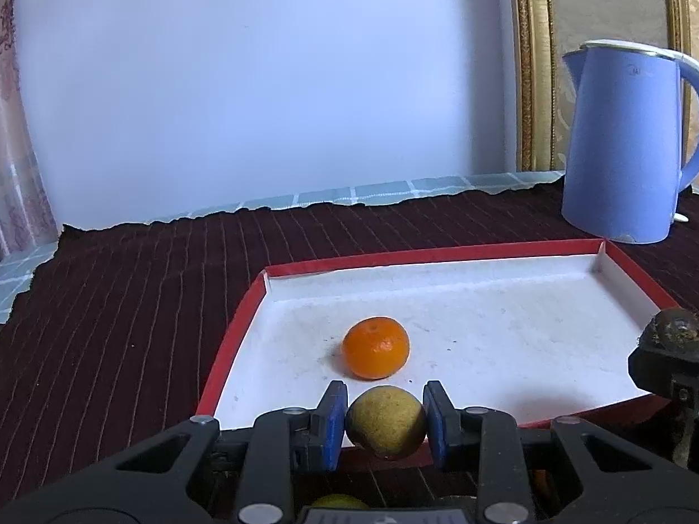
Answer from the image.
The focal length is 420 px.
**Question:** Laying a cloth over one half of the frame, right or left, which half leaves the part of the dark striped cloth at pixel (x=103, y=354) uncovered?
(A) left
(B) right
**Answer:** B

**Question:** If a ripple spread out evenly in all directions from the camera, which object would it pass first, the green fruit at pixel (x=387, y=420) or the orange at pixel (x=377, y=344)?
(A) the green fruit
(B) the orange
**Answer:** A

